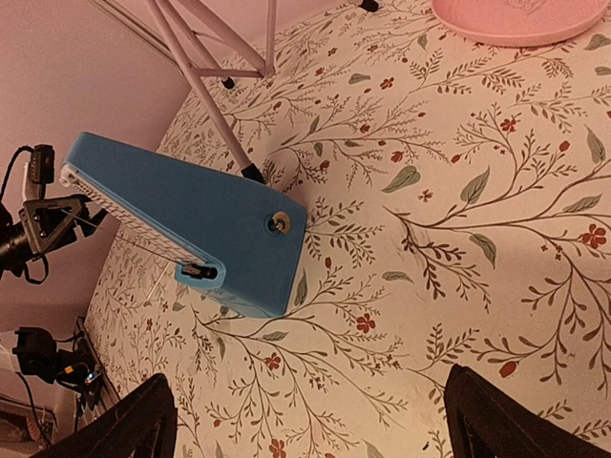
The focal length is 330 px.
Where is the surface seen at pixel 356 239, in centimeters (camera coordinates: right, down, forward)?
(3.9, 0.9, 25.3)

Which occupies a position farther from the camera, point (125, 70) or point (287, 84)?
point (125, 70)

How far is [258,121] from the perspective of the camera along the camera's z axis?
0.439m

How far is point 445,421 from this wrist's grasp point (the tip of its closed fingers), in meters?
0.118

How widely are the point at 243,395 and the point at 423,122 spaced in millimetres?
282

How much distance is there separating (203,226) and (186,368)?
189 mm

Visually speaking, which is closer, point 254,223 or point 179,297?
point 254,223

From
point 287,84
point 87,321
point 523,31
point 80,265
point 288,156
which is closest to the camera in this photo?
point 523,31

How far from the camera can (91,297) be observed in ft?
2.260

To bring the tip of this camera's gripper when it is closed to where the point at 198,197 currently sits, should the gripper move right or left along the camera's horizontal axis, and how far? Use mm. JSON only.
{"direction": "left", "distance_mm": 79}

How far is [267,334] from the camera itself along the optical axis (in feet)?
0.879

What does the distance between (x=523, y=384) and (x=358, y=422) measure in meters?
0.108

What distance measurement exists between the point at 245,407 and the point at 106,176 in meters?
0.213

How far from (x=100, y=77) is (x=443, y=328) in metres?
0.874

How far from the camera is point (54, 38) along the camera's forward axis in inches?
20.85

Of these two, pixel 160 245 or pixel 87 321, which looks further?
pixel 87 321

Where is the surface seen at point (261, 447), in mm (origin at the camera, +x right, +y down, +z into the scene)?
(-37, 178, 220)

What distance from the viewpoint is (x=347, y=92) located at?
13.45 inches

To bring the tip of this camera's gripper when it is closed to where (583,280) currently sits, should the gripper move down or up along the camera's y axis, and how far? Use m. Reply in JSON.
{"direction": "up", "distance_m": 0.022}

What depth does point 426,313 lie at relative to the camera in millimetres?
194

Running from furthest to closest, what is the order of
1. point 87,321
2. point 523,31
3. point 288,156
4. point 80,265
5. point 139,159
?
1. point 80,265
2. point 87,321
3. point 288,156
4. point 523,31
5. point 139,159

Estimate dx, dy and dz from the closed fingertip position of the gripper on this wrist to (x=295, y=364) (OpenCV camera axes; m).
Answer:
(-0.010, 0.055, 0.144)

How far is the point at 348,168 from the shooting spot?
0.291 metres

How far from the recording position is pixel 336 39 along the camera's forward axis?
16.17 inches

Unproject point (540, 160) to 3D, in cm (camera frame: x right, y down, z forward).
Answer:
(16.0, -4.5, 17.9)

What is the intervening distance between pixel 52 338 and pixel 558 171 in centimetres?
73.9

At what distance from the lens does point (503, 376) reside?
0.147 meters
